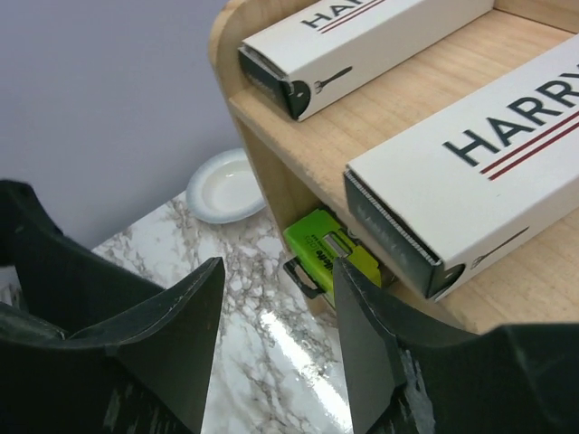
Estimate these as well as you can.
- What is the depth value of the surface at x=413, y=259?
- 12.4cm
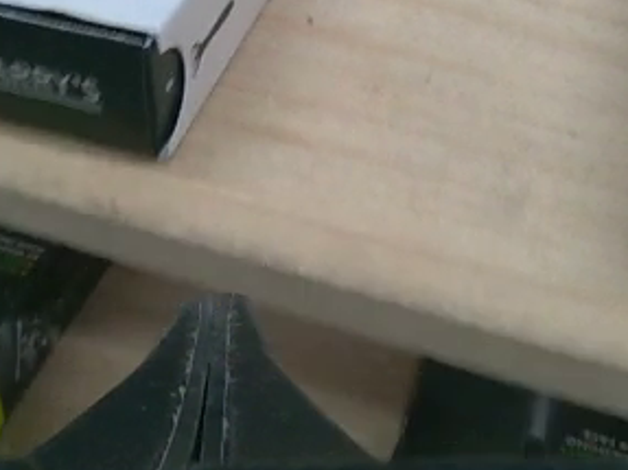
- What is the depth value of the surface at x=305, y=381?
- 40.7cm
